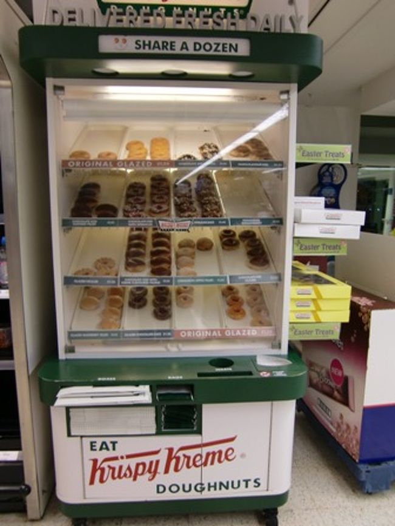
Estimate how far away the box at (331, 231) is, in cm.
198.2
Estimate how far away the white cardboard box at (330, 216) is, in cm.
197.6
